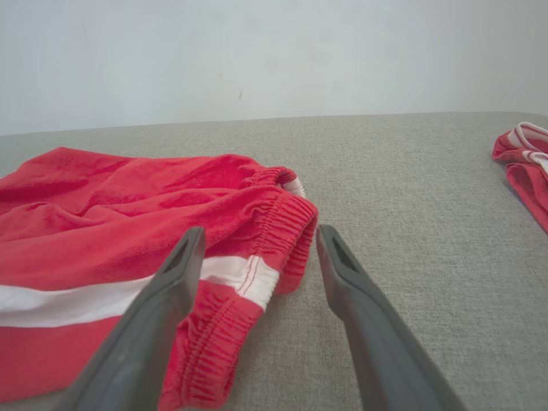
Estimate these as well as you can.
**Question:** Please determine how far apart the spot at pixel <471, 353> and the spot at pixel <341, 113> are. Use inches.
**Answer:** 19.9 in.

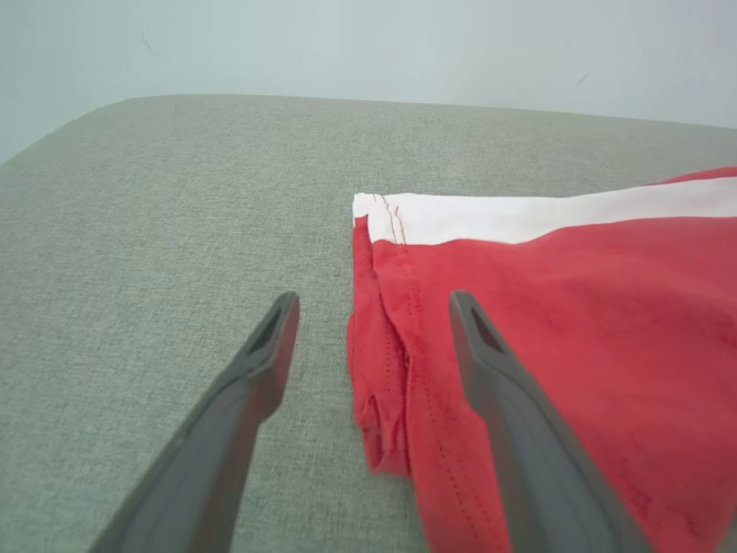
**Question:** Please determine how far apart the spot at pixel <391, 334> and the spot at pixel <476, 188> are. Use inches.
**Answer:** 5.0 in.

